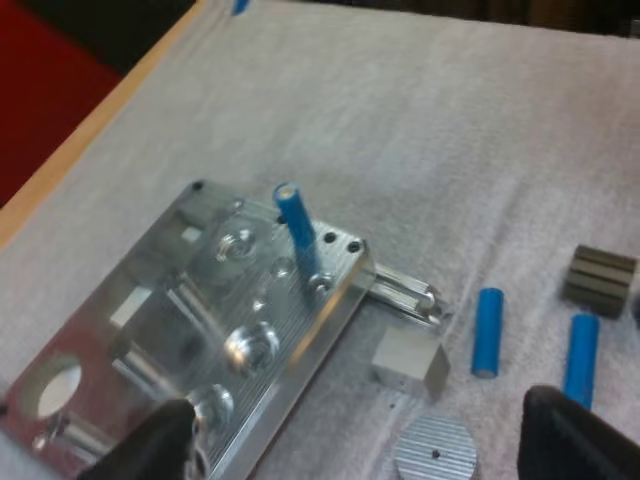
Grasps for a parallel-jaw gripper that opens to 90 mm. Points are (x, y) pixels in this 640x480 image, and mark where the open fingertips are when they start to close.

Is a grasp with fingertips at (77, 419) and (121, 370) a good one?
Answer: No

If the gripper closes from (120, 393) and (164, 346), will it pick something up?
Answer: Yes

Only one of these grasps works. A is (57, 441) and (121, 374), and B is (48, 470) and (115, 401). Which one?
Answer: B

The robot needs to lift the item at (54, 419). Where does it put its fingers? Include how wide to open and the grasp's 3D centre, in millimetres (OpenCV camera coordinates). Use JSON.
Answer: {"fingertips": [[68, 408], [104, 471]], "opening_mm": 57, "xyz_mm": [-157, 120, 390]}

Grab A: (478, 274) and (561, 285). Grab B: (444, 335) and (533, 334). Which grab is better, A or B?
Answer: B

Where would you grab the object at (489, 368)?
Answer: [[460, 332], [517, 337]]

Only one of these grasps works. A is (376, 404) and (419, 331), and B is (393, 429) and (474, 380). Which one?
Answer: A

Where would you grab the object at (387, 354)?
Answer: [[407, 328], [421, 419]]

